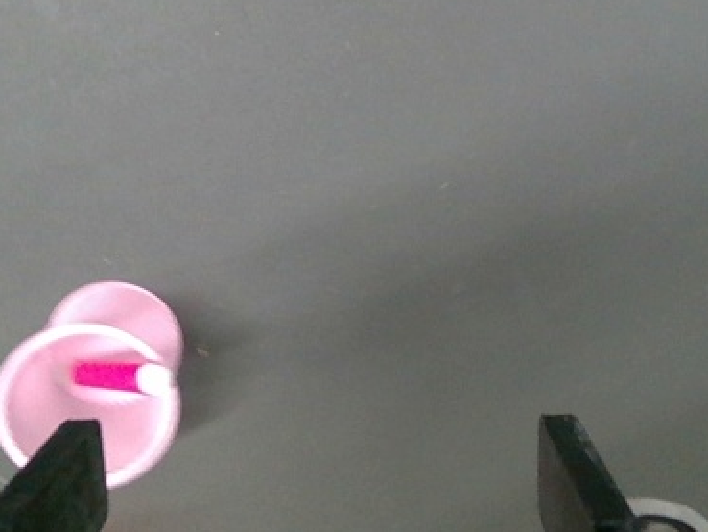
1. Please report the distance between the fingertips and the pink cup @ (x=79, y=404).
32.7 cm
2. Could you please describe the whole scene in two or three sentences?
A light pink, cup-like container sits at the left on a plain grey surface, with a bright pink, white-ended stick-like object in it. Dark gripper fingers show at the lower left and lower right, and the rest of the surface is mostly empty.
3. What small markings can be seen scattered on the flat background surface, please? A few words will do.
A few tiny pale specks
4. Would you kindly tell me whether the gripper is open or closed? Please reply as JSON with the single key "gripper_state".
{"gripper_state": "open"}
